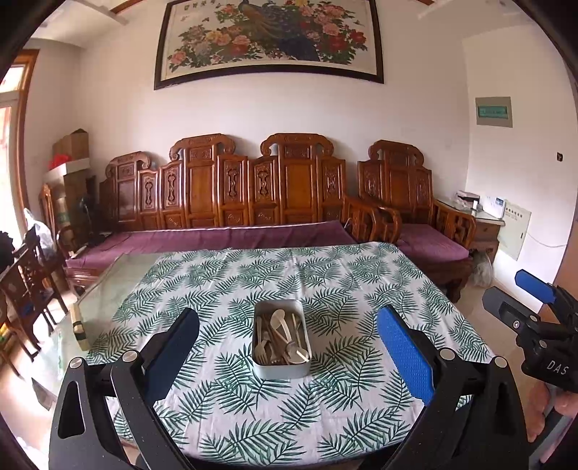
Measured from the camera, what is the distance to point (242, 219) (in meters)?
1.554

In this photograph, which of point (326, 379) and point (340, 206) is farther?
point (340, 206)

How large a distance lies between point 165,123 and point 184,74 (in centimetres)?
42.3

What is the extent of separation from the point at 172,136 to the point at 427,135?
2.091m

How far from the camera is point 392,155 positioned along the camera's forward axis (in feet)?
4.918

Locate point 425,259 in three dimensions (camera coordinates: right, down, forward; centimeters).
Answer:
(77.7, 7.4, 108.9)

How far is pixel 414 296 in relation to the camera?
2.084 feet

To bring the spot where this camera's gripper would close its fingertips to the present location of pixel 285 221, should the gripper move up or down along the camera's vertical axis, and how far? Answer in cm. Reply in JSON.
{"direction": "up", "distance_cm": 21.3}

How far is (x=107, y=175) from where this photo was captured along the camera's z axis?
1385 mm

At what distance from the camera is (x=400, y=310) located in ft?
1.919

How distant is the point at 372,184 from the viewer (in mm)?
1552

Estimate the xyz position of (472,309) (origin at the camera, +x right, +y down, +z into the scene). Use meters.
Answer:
(1.395, 0.481, 1.209)

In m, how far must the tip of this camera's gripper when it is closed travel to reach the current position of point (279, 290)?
0.571

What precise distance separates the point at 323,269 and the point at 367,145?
3.958ft

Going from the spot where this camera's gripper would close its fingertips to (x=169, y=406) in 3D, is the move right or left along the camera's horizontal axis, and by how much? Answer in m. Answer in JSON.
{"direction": "left", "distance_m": 0.239}

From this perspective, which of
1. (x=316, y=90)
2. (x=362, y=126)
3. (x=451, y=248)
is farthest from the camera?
(x=362, y=126)

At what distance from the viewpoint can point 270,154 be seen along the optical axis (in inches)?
58.17

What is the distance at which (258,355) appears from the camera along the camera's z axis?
1.453 feet

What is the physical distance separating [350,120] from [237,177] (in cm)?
94.2

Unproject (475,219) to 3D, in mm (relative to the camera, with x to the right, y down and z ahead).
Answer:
(1230, -173, 1072)

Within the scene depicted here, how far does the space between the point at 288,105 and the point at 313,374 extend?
160.5 cm

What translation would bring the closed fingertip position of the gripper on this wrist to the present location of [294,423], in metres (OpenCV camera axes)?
(0.010, 0.288, 0.180)

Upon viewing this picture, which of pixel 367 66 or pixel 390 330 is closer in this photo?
pixel 390 330

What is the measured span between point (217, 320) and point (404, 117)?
1.891 m

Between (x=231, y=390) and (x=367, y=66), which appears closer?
(x=231, y=390)

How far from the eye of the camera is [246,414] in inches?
12.71

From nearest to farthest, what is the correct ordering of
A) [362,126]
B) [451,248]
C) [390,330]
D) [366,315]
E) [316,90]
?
1. [390,330]
2. [366,315]
3. [451,248]
4. [316,90]
5. [362,126]
